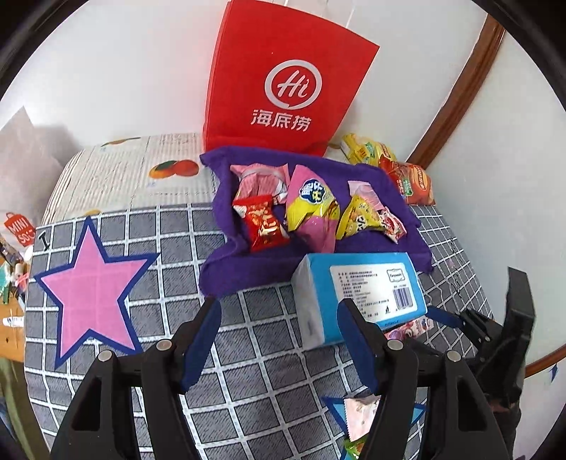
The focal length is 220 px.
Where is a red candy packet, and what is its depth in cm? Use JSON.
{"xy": [266, 232], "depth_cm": 25.5}
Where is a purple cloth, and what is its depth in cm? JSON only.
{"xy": [230, 269], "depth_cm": 21.0}
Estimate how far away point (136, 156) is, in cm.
29.9
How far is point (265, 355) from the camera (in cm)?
20.0
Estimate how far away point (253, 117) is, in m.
0.288
